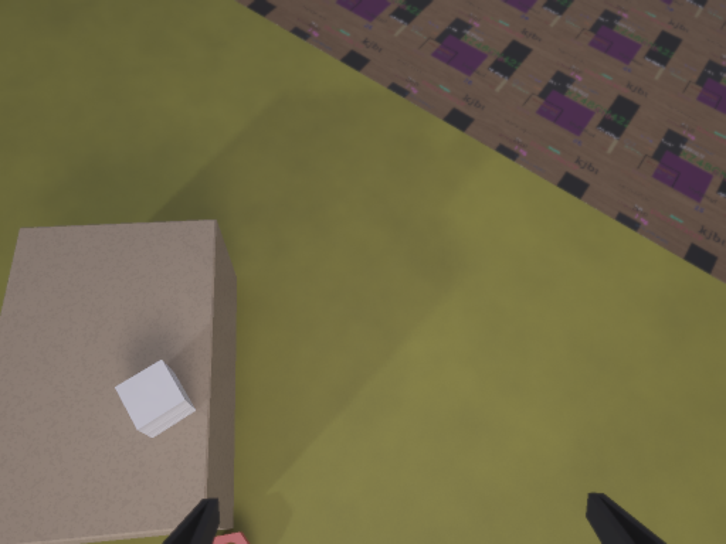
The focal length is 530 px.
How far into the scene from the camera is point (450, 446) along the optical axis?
10.97 inches

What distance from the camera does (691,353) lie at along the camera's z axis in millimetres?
311

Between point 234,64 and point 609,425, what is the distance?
0.345m

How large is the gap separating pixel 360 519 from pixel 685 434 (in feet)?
0.602

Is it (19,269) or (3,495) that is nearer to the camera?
(3,495)

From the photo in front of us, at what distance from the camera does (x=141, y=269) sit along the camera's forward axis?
0.239 meters

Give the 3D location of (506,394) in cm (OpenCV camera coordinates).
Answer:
(8.0, 6.8, 29.3)

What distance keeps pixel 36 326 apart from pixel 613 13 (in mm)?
1579

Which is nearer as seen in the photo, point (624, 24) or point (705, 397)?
point (705, 397)

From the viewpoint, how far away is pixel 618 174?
115.2cm

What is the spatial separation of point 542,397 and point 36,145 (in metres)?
0.354

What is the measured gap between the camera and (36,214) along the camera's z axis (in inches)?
12.76

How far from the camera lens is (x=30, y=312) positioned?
22.7 cm

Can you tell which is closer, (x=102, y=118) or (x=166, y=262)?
(x=166, y=262)

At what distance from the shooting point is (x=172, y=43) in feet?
1.296

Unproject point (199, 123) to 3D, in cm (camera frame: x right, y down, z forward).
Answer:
(-11.3, -10.2, 36.3)

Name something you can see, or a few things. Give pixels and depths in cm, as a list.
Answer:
- cube [155, 398]: 19.6 cm
- box [94, 342]: 22.3 cm

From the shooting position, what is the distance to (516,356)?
0.995ft
